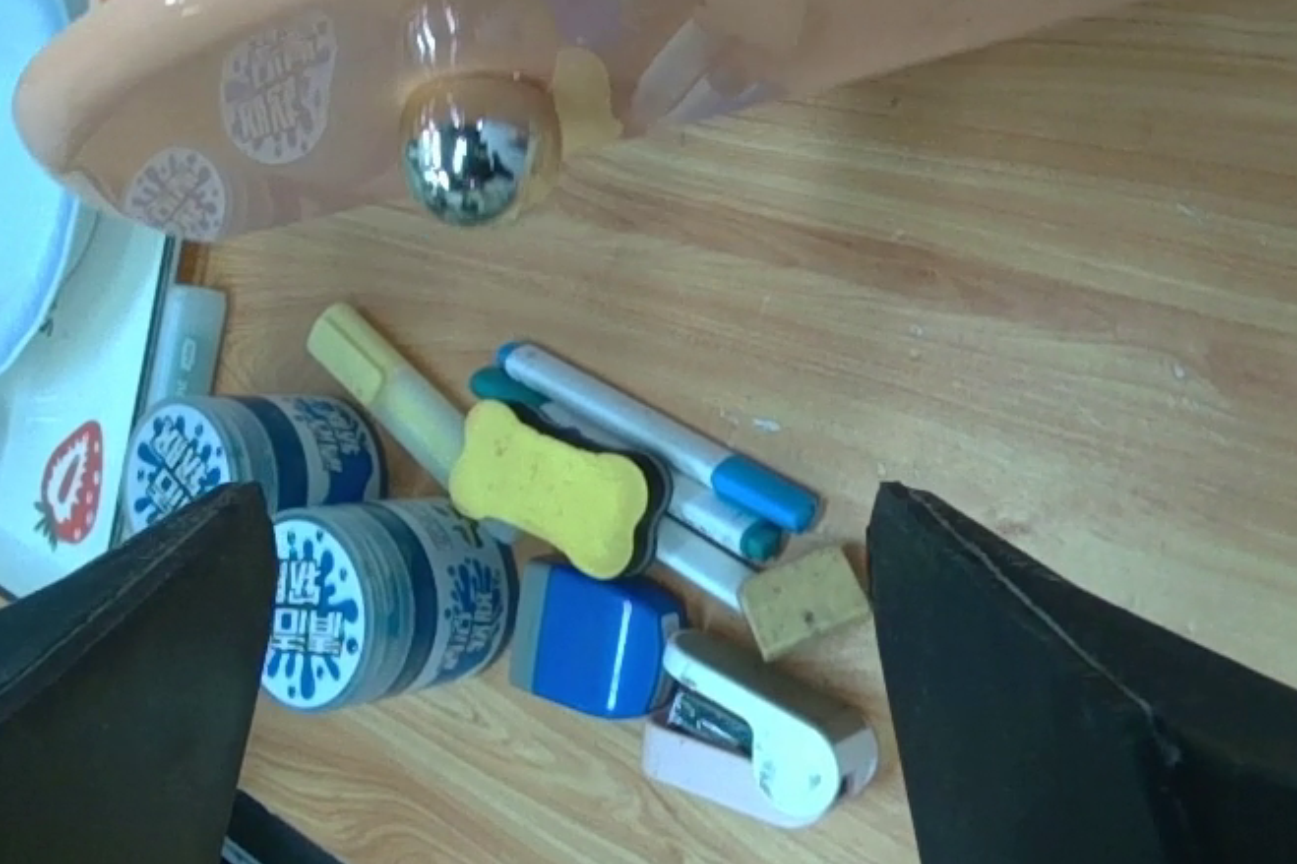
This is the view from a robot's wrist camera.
Question: When painting this scene from back to front, would the yellow eraser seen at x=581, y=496 be painted after the chrome knob?
Answer: No

Question: Pushing a blind up over this picture from the bottom, which disappears first: the yellow eraser or the chrome knob?
Answer: The yellow eraser

Question: If y coordinates were measured upward from the bottom edge of the photo, which of the chrome knob or the yellow eraser would have the smaller y?
Answer: The yellow eraser

